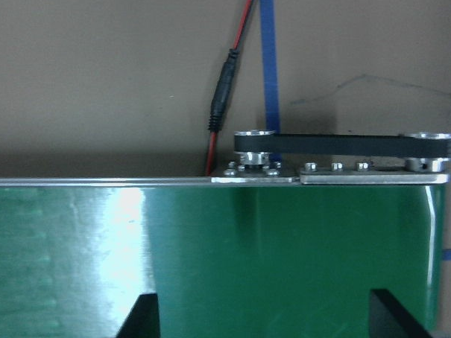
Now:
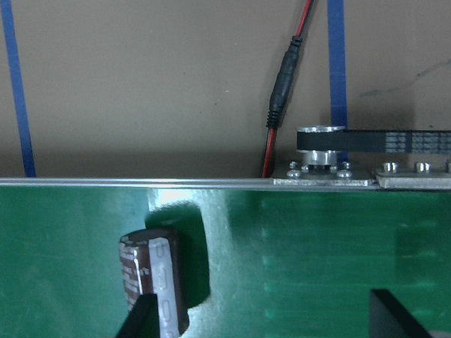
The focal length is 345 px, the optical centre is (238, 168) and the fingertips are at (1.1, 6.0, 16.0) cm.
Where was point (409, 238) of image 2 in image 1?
[330, 229]
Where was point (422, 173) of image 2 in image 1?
[336, 171]
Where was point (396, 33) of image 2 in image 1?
[320, 49]
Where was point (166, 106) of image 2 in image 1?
[113, 108]
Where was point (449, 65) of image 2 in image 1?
[364, 79]
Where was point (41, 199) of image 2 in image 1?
out of view
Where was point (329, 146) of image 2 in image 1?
[263, 148]
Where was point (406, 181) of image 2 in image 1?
[322, 178]
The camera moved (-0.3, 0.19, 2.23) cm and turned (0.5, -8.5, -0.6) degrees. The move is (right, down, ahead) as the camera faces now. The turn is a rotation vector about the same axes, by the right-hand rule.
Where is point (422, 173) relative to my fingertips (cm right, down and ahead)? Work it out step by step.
Same point in image 1: (336, 171)
Lens distortion: small
Corrected for the turn = (336, 171) rotated by (-0.5, 8.5, 0.6) degrees = (394, 176)
Disparity in x = 394 - 422 = -28 px
Pixels from centre = 394 - 238 = 156 px
Depth = (focal length · move right - pixels from centre · move ahead) / disparity = (345 · (-0.3) - 156 · 2.23) / (-28) = (-103.5 - 347.88) / (-28) = -451.38 / (-28) = 16.1 cm
Right of the camera = (x - centre x) · depth / focal length = (422 - 238) · 16.1 / 345 = 8.6 cm
Down from the camera = (y - centre y) · depth / focal length = (173 - 168) · 16.1 / 345 = 0.2 cm
From the fingertips = (right, down, depth) - fingertips = (8.6, 0.2, 16.1) - (1.1, 6.0, 16.0) = (7.5, -5.8, 0.1) cm
Would closing now pinch that exact spot? no
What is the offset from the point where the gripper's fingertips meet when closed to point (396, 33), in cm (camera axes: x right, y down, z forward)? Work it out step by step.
Same point in image 1: (320, 49)
Lens distortion: small
Corrected for the turn = (320, 49) rotated by (-0.5, 8.5, 0.6) degrees = (377, 48)
Disparity in x = 377 - 396 = -19 px
Pixels from centre = 377 - 238 = 139 px
Depth = (focal length · move right - pixels from centre · move ahead) / disparity = (345 · (-0.3) - 139 · 2.23) / (-19) = (-103.5 - 309.97) / (-19) = -413.47 / (-19) = 21.8 cm
Right of the camera = (x - centre x) · depth / focal length = (396 - 238) · 21.8 / 345 = 10.0 cm
Down from the camera = (y - centre y) · depth / focal length = (33 - 168) · 21.8 / 345 = -8.5 cm
From the fingertips = (right, down, depth) - fingertips = (10.0, -8.5, 21.8) - (1.1, 6.0, 16.0) = (8.9, -14.5, 5.8) cm
Would closing now pinch that exact spot? no
